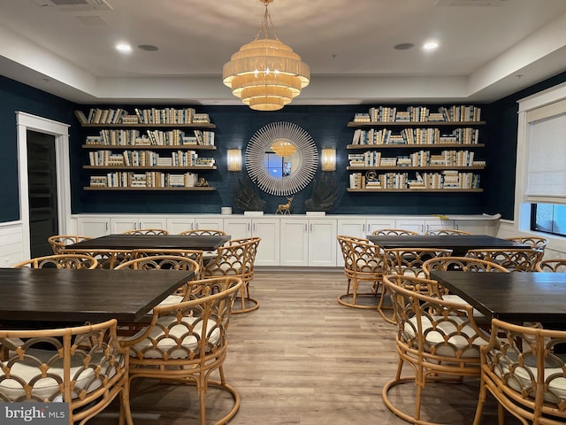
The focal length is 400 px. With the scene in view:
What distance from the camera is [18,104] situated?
5.08 meters

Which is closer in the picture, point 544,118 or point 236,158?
point 544,118

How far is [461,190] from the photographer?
6367mm

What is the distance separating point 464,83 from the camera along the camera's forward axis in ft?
19.4

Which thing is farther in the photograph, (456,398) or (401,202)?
(401,202)

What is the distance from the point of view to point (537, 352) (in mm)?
1583

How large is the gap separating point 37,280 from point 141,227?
3.97 meters

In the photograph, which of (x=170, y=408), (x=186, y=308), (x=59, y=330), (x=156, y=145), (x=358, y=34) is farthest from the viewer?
(x=156, y=145)

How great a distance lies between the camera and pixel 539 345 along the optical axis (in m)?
1.56

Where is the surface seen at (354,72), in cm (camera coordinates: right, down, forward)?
(104, -204, 578)

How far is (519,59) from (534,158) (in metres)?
1.36

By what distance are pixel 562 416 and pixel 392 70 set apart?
4.97 m

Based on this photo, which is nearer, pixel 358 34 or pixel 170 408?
pixel 170 408

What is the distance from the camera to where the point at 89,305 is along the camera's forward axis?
1.93 meters

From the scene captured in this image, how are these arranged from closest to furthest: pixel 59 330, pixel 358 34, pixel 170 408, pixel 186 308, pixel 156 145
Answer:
pixel 59 330, pixel 186 308, pixel 170 408, pixel 358 34, pixel 156 145

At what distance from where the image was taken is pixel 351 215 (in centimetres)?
638

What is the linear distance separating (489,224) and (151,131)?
554cm

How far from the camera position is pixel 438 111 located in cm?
651

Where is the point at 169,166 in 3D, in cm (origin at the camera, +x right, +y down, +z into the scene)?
(-184, -74, 644)

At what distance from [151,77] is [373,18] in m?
3.60

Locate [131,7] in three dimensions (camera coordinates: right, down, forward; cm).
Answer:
(-140, -189, 366)

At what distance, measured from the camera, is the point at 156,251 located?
12.0ft

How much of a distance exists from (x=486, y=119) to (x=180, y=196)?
524cm
